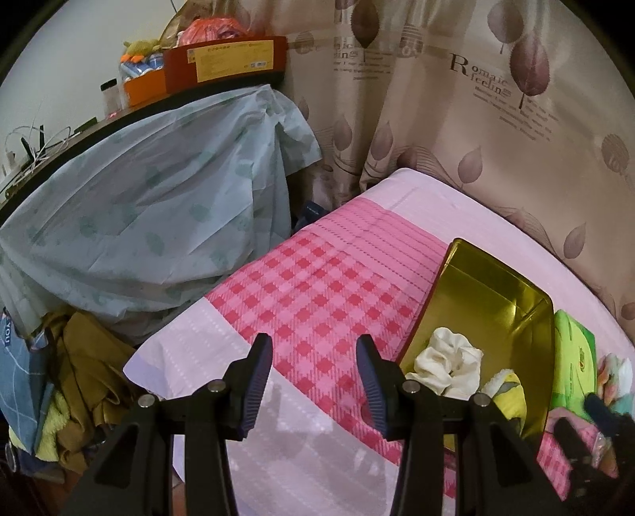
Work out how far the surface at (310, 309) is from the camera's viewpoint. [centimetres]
25.2

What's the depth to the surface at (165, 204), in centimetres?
53.1

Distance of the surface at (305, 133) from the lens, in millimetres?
657

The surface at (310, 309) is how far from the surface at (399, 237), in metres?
0.175

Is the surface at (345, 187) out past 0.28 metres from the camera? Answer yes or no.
Yes.

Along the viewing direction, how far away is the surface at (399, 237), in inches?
13.2

